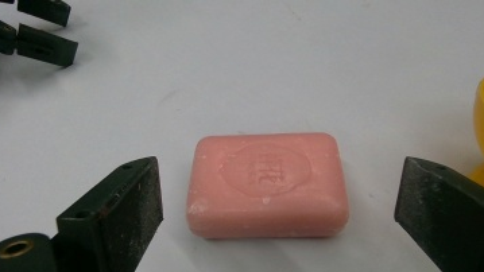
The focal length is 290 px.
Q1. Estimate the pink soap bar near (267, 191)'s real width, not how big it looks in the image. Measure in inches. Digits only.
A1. 2.0

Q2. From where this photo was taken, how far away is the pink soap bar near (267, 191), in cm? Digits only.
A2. 13.6

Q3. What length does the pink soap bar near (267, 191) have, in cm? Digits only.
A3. 7.3

